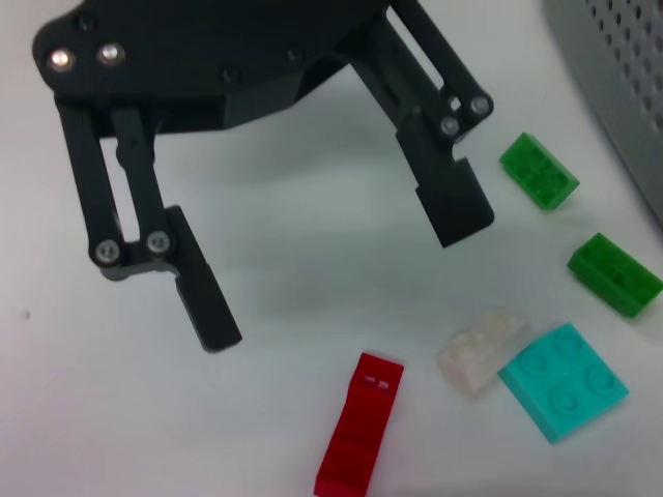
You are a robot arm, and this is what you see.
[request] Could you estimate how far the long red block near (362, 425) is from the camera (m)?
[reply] 0.200 metres
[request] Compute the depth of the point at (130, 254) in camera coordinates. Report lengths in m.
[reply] 0.145 metres
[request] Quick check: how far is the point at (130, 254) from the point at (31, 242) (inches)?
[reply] 5.0 inches
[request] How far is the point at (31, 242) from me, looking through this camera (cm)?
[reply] 24.9 centimetres
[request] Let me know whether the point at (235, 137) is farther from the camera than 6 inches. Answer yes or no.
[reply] yes
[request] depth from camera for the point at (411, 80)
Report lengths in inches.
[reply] 6.4 inches
